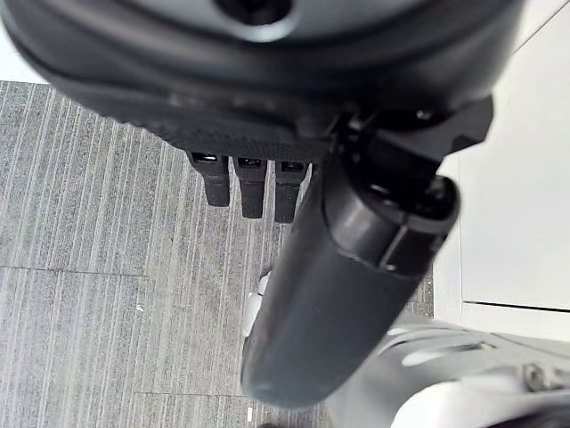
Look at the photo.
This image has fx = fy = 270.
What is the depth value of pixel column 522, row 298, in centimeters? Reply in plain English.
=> Close to 43.8 centimetres.
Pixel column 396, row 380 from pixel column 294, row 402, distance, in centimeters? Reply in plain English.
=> My estimate is 3.7 centimetres.
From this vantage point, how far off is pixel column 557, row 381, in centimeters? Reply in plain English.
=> Its depth is about 8.2 centimetres.
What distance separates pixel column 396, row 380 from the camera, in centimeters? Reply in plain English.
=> Estimated at 9.4 centimetres.
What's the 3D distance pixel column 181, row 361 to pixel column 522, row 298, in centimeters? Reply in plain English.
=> Around 65.1 centimetres.
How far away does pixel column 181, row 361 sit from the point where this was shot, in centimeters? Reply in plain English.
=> Looks like 57.6 centimetres.
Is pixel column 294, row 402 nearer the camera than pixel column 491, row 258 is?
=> yes
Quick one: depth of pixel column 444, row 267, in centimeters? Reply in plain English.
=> About 63.4 centimetres.
